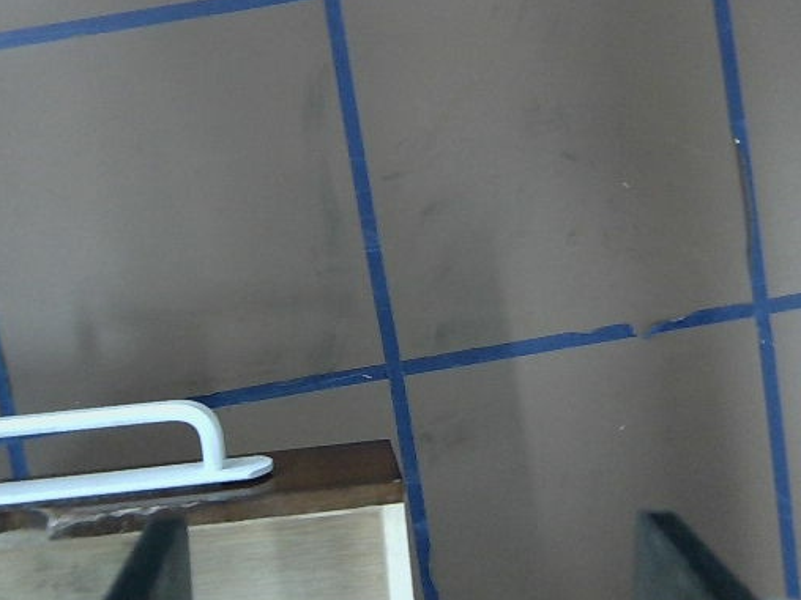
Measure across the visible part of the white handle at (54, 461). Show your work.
Real span ≈ 3.5 cm
Edge pixels: (50, 414), (58, 498)
Span in the image = √((58 - 50)² + (498 - 414)²) = 84 px
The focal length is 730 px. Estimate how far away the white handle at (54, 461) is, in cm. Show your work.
Depth = focal length · real span / span in the image = 730 · 3.5 / 84 = 30.4 cm
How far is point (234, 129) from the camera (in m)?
0.45
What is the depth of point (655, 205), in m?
0.46
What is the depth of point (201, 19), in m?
0.45
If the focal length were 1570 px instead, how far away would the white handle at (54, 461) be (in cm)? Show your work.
Depth = focal length · real span / span in the image = 1570 · 3.5 / 84 = 65.4 cm
